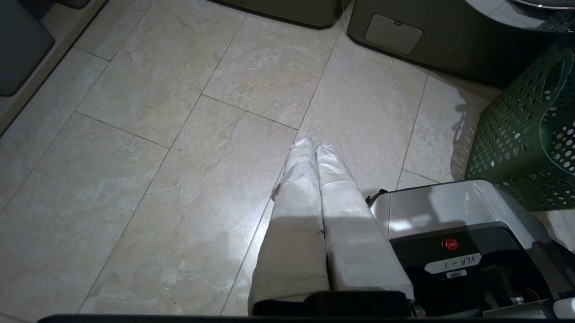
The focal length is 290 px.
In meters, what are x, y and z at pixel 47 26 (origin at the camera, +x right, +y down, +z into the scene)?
(-0.779, -0.453, 0.946)

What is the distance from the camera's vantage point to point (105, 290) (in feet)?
2.503

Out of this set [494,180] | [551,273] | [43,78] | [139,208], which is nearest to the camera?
[551,273]

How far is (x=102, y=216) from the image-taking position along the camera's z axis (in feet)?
2.689

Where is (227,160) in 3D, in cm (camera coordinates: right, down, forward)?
(-18.0, -1.5, 88.3)

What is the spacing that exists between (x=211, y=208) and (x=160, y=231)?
0.151 m

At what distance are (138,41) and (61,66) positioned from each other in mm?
254

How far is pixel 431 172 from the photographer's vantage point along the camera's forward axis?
2.902 feet

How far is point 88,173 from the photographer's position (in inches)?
33.66

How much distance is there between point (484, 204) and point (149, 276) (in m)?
0.826

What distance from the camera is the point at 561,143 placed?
81.3cm

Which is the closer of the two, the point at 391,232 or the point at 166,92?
the point at 391,232

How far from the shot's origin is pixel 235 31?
40.72 inches

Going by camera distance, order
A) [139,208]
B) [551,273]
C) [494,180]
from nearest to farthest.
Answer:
[551,273], [494,180], [139,208]

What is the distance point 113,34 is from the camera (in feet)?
3.313

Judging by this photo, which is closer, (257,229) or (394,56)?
(257,229)

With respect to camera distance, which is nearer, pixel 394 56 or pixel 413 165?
pixel 413 165

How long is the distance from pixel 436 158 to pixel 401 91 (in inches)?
9.88

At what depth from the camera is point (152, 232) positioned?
2.663 ft

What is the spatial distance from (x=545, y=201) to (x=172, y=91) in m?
1.081

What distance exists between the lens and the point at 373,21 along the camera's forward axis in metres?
0.912

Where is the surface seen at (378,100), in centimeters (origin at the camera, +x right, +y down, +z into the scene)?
(29.8, -21.4, 95.9)

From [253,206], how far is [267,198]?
0.147 ft
